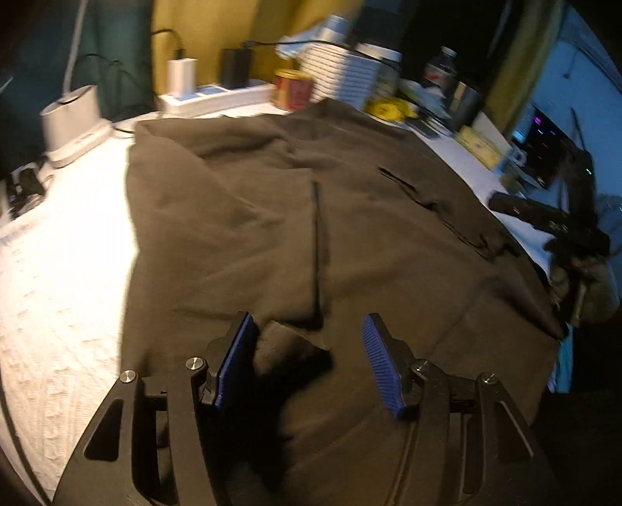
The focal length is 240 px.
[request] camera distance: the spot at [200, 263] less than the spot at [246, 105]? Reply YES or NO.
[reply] YES
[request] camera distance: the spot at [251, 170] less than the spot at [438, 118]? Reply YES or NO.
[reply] YES
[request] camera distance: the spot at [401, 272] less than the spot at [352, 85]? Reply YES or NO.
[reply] YES
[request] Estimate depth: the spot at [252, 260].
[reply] 0.157 metres
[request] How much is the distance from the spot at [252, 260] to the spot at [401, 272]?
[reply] 0.116 metres
